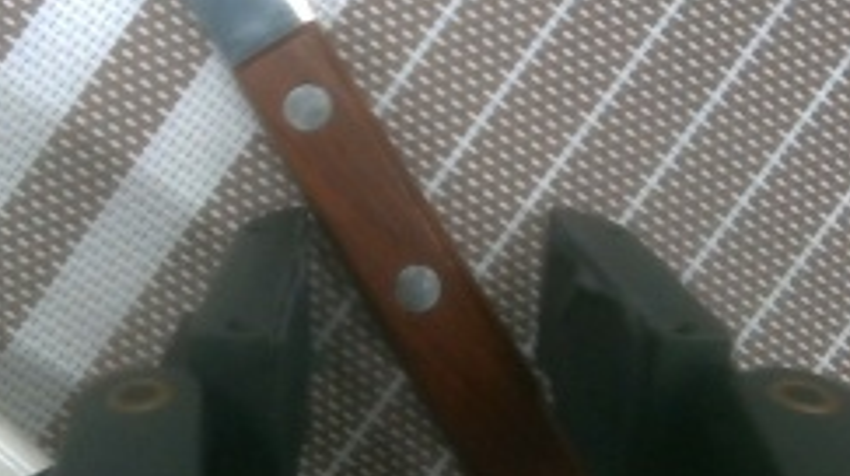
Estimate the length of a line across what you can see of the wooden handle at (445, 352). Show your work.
Real size ~ 1.3 cm
Endpoints: (411, 373), (498, 321)
Size in the image = sqrt((498 - 411)**2 + (373 - 321)**2) = 101 px
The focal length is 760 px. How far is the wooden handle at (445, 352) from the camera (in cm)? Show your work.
Distance from the camera = focal length * real size / size in the image = 760 * 1.3 / 101 = 9.8 cm
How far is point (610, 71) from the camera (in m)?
0.11
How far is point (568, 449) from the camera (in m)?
0.09
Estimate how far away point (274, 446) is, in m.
0.07
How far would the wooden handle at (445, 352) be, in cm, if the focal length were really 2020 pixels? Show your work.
Distance from the camera = focal length * real size / size in the image = 2020 * 1.3 / 101 = 26.0 cm
